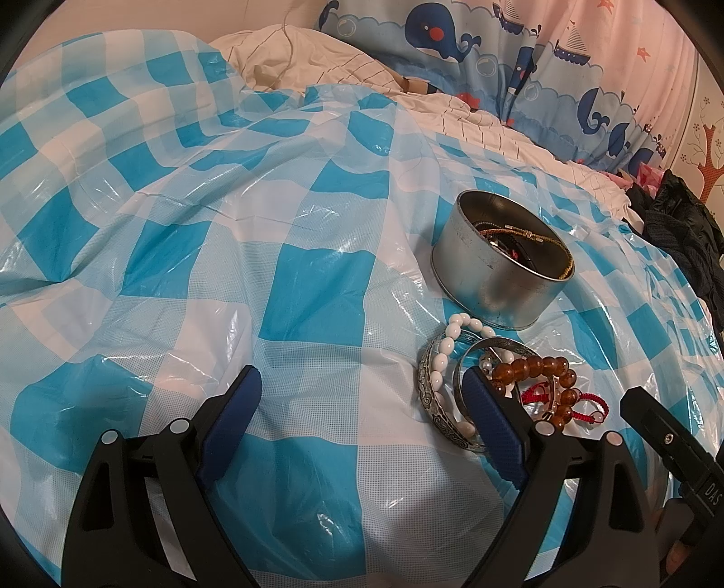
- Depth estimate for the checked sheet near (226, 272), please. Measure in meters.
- 0.113m
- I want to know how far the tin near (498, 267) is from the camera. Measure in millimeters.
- 115mm
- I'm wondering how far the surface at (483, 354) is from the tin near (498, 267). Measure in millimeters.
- 39mm
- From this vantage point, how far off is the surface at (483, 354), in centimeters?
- 11.4cm
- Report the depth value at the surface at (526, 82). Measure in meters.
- 0.518m
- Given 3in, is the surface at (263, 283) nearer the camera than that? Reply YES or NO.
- NO
